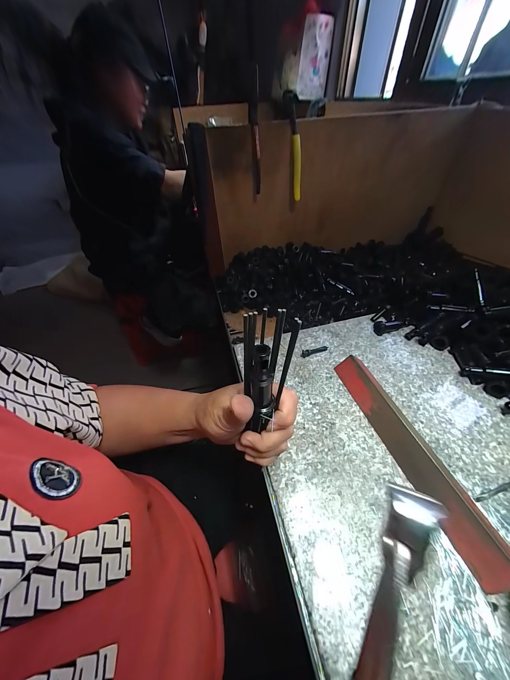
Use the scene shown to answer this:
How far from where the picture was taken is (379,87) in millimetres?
1033

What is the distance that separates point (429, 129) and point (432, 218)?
21.2 centimetres

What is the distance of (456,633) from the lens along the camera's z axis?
0.649 feet

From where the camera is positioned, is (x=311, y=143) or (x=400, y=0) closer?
(x=311, y=143)

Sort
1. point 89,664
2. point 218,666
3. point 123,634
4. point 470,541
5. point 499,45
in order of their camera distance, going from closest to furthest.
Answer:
point 89,664 < point 123,634 < point 470,541 < point 218,666 < point 499,45

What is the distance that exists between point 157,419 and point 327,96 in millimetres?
1625

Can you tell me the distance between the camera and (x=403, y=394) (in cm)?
35.1

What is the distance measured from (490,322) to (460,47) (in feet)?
3.857

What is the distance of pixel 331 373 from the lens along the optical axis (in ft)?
1.248

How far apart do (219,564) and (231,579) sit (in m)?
0.038

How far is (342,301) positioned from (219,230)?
33.1cm

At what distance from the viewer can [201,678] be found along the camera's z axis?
0.227m

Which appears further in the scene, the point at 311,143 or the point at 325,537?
the point at 311,143

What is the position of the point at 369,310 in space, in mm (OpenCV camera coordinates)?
(226, -59, 473)

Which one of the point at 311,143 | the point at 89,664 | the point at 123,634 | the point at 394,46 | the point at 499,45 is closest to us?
the point at 89,664

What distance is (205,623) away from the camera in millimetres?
266

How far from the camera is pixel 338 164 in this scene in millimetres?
511

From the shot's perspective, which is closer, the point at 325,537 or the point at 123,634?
the point at 123,634

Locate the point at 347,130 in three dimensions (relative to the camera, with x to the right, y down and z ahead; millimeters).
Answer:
(179, -407, 465)

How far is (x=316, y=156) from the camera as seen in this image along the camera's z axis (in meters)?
0.493

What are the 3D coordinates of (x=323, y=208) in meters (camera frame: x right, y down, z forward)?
(0.168, -0.321, 0.587)

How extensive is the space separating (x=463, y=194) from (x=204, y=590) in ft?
3.058

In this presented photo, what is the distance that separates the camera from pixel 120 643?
6.38 inches
